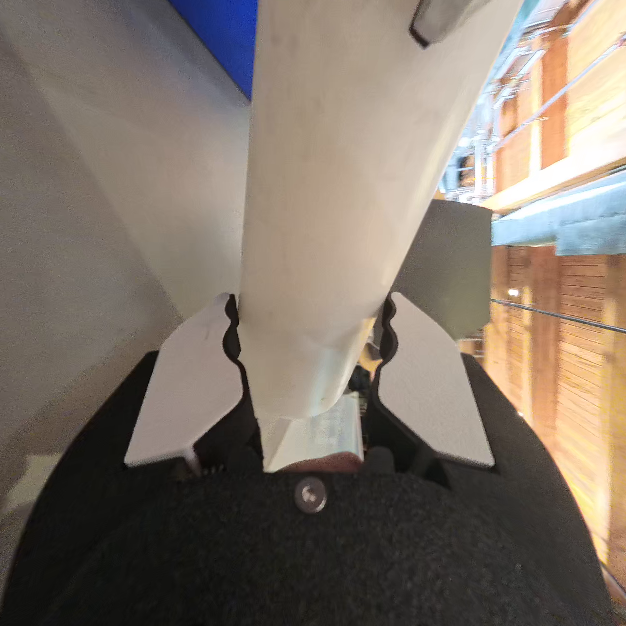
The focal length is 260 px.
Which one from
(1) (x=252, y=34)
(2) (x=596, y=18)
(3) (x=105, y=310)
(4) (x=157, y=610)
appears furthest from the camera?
(2) (x=596, y=18)

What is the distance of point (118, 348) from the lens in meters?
0.134

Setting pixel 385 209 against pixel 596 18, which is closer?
pixel 385 209

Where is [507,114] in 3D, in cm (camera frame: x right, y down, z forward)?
(317.6, -324.0, 428.9)

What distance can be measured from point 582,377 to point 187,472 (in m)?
4.807

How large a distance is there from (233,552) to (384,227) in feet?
0.293

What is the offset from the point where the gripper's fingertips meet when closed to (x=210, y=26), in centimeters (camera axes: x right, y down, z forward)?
(-8.6, -23.0, 7.7)

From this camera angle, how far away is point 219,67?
0.898 feet

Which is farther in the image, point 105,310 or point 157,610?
point 105,310

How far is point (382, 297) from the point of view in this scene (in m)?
0.113

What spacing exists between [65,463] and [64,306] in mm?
83

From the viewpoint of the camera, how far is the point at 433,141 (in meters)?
0.075

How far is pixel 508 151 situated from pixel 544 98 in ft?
4.107

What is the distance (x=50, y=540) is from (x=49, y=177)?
132mm

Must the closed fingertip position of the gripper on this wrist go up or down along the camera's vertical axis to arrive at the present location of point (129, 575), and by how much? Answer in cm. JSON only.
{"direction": "down", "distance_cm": 5.0}

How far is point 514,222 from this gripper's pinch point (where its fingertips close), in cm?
382.4

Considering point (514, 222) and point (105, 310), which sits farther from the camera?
point (514, 222)

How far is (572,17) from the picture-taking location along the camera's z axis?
304.0 centimetres

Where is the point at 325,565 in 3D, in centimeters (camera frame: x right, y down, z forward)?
(0.2, 3.9, 4.1)

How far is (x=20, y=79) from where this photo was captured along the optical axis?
0.103 meters

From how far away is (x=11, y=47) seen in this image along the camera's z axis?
10.1 cm

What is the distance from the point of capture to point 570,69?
313.0 centimetres

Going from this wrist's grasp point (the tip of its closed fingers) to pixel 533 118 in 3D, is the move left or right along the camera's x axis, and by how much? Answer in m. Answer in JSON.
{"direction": "right", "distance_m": 2.665}

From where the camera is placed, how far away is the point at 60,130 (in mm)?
116

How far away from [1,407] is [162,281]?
0.313 ft

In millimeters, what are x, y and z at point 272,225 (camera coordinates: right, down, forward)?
(-14, -30, 90)

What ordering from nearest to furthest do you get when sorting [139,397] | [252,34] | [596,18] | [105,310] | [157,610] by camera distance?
1. [157,610]
2. [139,397]
3. [105,310]
4. [252,34]
5. [596,18]
